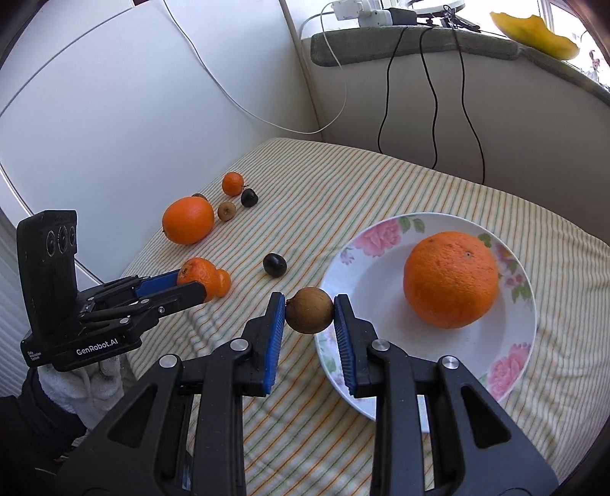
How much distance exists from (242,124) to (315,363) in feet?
1.446

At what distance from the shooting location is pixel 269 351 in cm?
7.9

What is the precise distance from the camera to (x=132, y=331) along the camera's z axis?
0.106 m

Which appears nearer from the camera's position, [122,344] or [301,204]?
[122,344]

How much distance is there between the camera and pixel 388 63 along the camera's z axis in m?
0.317

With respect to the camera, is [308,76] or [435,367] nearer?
[435,367]

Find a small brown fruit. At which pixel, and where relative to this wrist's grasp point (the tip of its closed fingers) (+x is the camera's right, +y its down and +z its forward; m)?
(309,315), offset (0.000, 0.000, -0.018)

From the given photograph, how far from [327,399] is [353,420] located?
27mm

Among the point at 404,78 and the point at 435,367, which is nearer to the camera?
the point at 435,367

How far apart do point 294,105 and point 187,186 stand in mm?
312

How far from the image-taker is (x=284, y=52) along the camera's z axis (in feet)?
1.323

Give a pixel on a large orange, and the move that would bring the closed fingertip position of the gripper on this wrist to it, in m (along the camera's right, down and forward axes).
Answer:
(451,279), offset (0.086, -0.013, -0.008)

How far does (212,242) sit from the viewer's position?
0.302 metres

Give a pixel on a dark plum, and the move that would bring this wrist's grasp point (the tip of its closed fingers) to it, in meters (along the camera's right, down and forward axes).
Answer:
[275, 264], offset (-0.032, -0.013, 0.101)

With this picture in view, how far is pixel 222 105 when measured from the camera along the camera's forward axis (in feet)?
1.225

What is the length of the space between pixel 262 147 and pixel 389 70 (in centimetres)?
29.5

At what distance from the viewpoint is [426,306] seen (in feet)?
0.435

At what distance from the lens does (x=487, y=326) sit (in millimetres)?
135

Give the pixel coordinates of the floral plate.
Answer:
(507,366)

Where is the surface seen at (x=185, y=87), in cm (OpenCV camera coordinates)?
(-20.9, -26.5, 30.4)

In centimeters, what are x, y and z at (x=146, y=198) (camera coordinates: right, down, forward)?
(-27.9, -7.3, 33.8)
